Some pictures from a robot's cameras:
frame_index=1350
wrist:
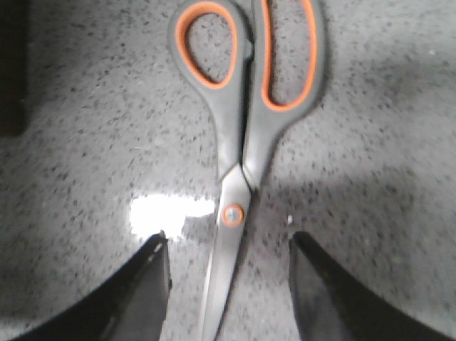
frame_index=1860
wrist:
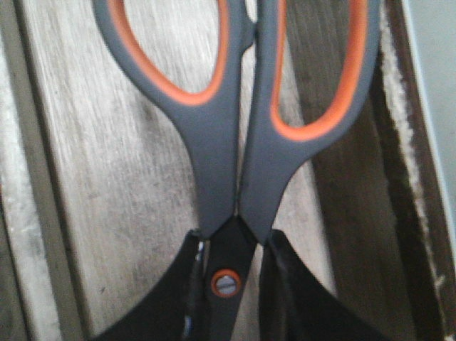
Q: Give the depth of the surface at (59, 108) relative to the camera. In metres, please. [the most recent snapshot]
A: 0.154 meters
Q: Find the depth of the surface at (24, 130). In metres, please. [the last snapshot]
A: 0.123 meters
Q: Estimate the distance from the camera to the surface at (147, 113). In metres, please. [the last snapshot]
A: 0.165 meters
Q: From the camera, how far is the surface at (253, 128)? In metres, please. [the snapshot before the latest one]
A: 0.171 meters
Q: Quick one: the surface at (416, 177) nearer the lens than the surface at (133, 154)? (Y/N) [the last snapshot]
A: Y
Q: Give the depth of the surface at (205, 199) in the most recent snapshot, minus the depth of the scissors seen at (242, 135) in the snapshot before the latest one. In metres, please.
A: -0.069 meters
